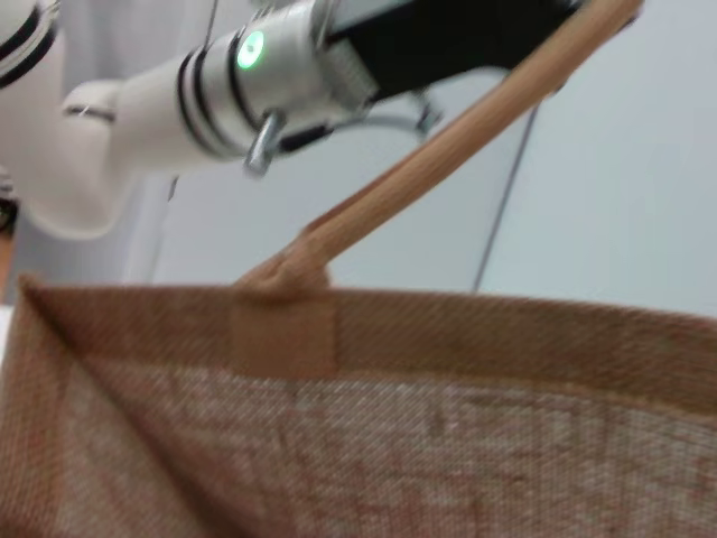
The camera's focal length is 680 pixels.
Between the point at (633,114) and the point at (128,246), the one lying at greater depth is the point at (128,246).
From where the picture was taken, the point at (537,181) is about 80.8 cm away.
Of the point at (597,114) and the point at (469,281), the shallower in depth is the point at (597,114).
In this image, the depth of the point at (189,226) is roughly 80.9 cm.
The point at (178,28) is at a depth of 74.2 cm.
